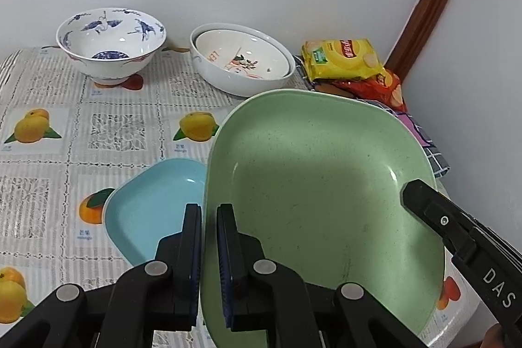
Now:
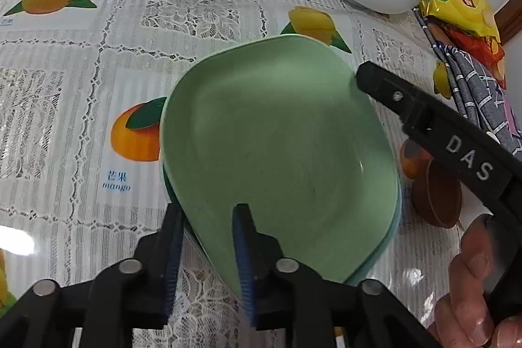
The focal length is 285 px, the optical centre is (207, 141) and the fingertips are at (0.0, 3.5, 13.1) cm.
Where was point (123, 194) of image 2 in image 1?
[88, 241]
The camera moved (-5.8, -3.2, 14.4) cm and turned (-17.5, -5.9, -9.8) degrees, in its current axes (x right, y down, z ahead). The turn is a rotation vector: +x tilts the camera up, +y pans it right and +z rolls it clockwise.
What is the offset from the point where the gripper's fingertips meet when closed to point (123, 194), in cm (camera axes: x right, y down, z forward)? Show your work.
In image 1: (88, 241)
Lens distortion: too large to triangulate
Depth: about 15.9 cm
Right of the camera: about -4.9 cm
Down from the camera: about 3.1 cm
Offset = (right, down, depth) - fingertips = (-4.9, 3.1, 15.9) - (0.0, 3.5, 13.1) = (-4.9, -0.4, 2.8) cm
Between the fingers? no
